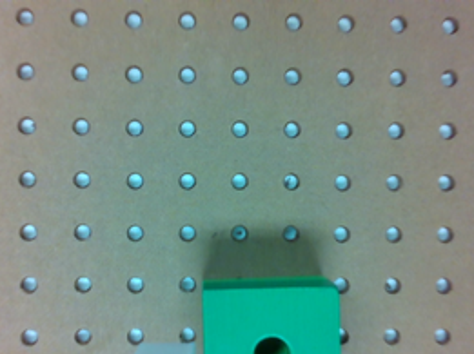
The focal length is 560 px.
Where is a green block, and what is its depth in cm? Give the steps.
Pixel: (271, 329)
Opposite edges: (204, 353), (340, 348)
Apparent span = √((340 - 204)² + (353 - 348)²) = 136 px
Actual span ≈ 6.0 cm
Distance = focal length × actual span / apparent span = 560 × 6.0 / 136 = 24.7 cm
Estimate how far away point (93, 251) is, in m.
0.269
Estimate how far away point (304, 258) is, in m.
0.274
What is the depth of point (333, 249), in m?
0.274
